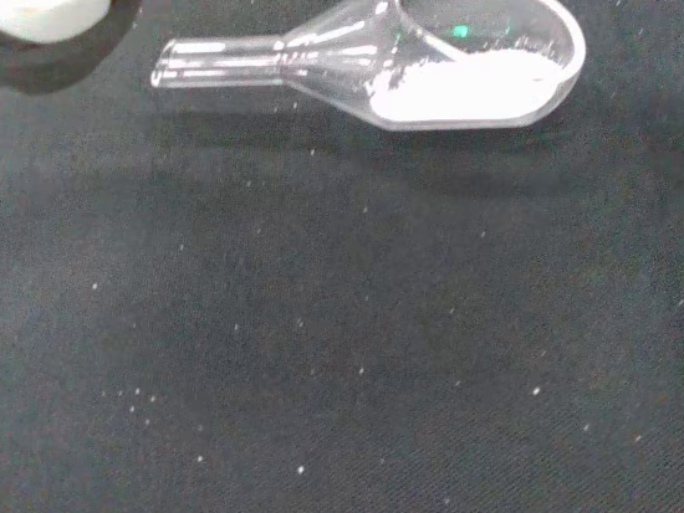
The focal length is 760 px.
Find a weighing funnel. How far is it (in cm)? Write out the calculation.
Location: (430, 59)
Endpoints: (161, 52), (586, 52)
Size in pixels = 586 − 161 = 425 px
Actual size ≈ 10.4 cm
Depth = focal length × actual size ÷ size in pixels = 760 × 10.4 ÷ 425 = 18.6 cm
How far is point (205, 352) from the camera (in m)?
0.17
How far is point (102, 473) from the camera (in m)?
0.15
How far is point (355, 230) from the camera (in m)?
0.18
